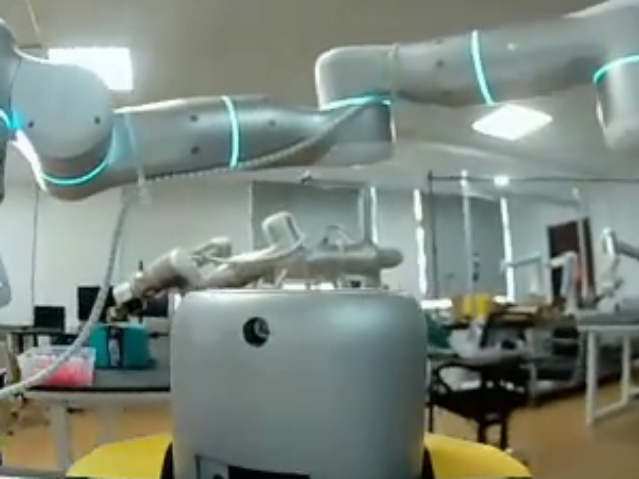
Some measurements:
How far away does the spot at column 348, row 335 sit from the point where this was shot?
0.08 m
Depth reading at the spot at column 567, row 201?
4.98 m
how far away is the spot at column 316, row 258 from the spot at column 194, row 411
1.73 m
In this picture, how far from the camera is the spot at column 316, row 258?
1.81 m
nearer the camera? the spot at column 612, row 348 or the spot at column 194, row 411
the spot at column 194, row 411
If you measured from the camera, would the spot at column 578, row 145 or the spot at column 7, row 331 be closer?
the spot at column 7, row 331
